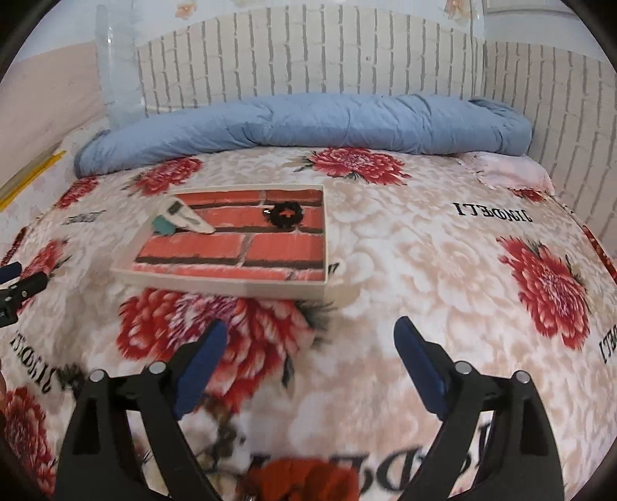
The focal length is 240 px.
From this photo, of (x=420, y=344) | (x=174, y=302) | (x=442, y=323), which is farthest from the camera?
(x=174, y=302)

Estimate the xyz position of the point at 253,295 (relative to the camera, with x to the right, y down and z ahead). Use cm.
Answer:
(-6.8, 5.2, 28.3)

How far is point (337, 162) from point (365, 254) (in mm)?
364

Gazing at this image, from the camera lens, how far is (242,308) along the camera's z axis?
27.8 centimetres

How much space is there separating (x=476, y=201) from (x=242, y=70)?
109.7 cm

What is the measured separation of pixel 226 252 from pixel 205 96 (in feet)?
3.419

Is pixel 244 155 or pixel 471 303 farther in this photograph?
pixel 244 155

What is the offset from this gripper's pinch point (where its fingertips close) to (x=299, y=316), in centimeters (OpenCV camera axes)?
(-1.2, 3.8, 14.3)

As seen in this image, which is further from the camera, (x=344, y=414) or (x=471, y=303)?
(x=471, y=303)

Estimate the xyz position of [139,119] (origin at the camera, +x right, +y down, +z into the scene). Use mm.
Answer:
(-959, -752, 925)

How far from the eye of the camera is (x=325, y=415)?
18.6 cm

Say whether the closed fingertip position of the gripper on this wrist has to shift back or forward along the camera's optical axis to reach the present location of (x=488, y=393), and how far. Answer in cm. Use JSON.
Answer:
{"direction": "back", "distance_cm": 7.8}

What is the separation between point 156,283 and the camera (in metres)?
0.281

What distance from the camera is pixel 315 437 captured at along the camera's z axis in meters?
0.169

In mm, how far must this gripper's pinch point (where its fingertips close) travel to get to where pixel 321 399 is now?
127

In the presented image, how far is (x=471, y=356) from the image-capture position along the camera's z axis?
0.208 m

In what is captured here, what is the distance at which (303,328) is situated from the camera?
260 millimetres

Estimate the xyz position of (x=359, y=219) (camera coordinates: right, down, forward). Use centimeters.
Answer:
(8.6, -5.8, 39.7)

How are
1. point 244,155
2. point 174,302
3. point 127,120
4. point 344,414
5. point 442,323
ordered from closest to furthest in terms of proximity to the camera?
1. point 344,414
2. point 442,323
3. point 174,302
4. point 244,155
5. point 127,120

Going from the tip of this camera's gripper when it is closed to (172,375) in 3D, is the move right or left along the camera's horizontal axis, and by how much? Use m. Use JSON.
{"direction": "left", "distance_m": 0.049}

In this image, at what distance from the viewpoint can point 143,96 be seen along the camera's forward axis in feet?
2.787

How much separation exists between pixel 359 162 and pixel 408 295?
0.444 metres

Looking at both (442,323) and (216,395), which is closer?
(216,395)

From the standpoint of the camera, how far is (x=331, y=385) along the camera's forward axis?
210 millimetres

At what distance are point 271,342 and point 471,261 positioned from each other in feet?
1.060

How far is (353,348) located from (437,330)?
0.342 ft

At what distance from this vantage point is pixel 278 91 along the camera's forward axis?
3.046ft
